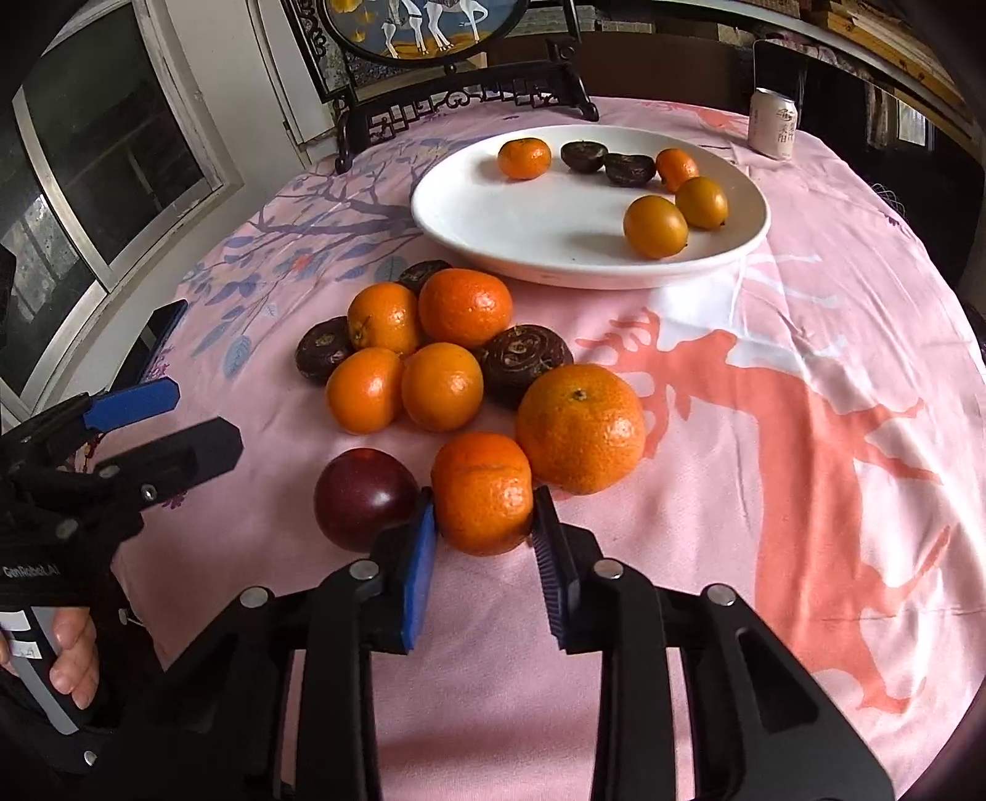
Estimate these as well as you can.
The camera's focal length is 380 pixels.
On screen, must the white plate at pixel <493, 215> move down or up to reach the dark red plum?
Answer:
down
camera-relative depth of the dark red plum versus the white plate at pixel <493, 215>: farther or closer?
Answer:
closer
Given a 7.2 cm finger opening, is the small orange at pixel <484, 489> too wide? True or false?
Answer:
False.
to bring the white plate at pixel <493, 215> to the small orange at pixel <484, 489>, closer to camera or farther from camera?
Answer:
closer
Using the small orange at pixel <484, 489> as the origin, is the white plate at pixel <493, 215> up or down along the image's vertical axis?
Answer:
up
